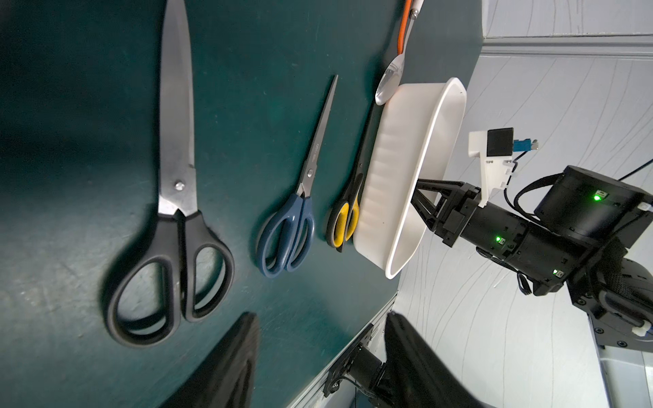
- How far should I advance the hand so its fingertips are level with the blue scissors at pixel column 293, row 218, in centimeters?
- 10.1 cm
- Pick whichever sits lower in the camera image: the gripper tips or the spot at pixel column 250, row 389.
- the spot at pixel column 250, row 389
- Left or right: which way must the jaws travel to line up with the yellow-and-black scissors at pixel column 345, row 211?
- right
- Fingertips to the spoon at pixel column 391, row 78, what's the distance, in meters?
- 0.238 m
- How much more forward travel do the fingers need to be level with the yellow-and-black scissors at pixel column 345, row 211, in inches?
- 6.5 in
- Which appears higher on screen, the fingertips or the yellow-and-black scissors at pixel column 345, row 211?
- the yellow-and-black scissors at pixel column 345, row 211
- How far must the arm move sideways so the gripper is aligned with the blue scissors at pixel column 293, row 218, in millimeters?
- 25 mm to the left
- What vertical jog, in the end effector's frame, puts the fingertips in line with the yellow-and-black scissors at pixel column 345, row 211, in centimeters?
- 4.3 cm down
